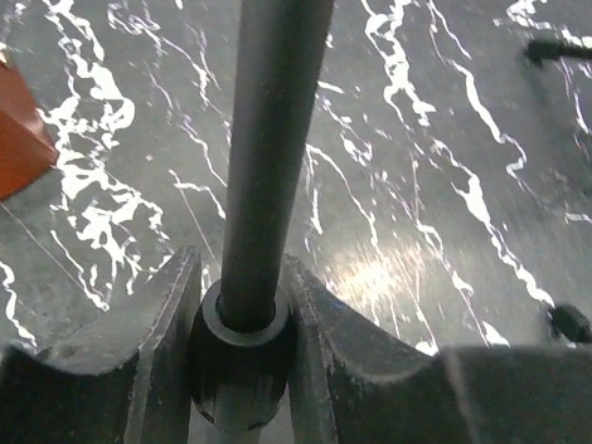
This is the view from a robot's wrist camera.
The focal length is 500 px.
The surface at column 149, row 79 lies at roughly 31.9 cm from the camera.
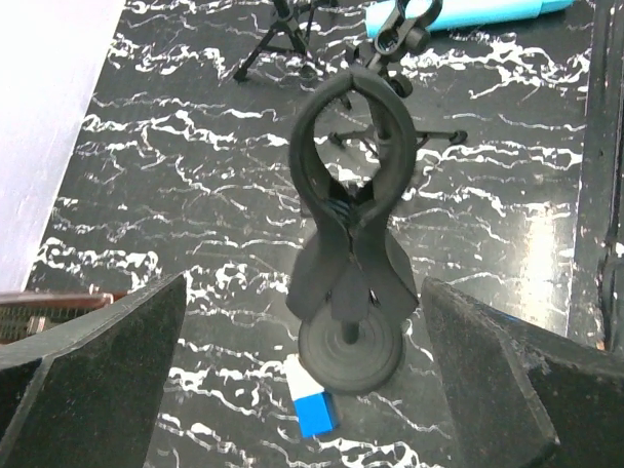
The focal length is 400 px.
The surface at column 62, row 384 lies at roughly 7.4 cm from the camera.
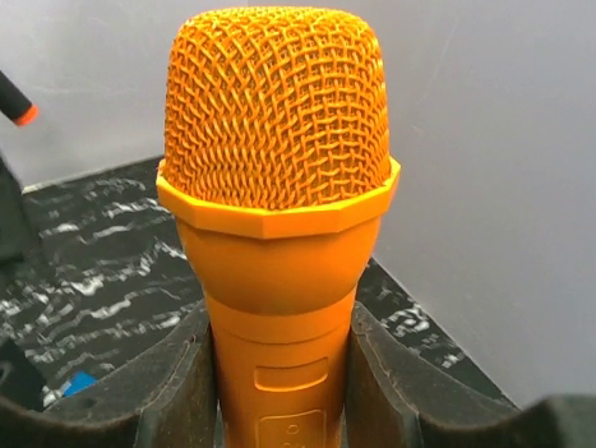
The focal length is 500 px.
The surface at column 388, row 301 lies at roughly 76.5 cm from the camera.
